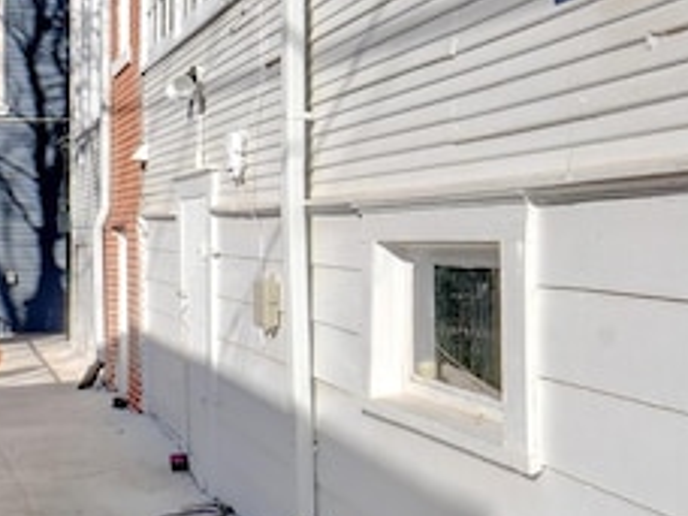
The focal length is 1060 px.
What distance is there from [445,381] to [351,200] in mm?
931

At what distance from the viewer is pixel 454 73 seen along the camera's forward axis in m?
3.82

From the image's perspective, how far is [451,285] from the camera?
413 centimetres

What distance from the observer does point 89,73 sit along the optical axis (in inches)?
551

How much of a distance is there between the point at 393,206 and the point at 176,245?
4329 millimetres

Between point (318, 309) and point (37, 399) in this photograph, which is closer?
point (318, 309)

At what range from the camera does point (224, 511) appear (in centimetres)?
624

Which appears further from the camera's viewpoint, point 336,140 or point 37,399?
point 37,399

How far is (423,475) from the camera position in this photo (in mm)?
3965

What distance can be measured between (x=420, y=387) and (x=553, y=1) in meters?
1.74

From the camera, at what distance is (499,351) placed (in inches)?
147

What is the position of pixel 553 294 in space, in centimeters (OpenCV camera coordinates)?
(63, 11, 316)

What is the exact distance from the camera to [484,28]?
11.7ft

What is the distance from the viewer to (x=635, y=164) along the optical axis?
8.86 ft

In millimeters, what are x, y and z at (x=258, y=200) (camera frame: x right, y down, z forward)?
(-483, -325, 6004)

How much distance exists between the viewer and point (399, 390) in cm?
436

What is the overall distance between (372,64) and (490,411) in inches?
64.1

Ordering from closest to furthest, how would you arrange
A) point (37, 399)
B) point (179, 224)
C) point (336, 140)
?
1. point (336, 140)
2. point (179, 224)
3. point (37, 399)

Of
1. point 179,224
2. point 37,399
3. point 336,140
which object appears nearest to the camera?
point 336,140

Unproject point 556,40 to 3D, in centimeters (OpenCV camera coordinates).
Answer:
(63, -65, 314)

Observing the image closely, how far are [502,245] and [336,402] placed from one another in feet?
5.61

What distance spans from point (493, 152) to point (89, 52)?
11524 mm
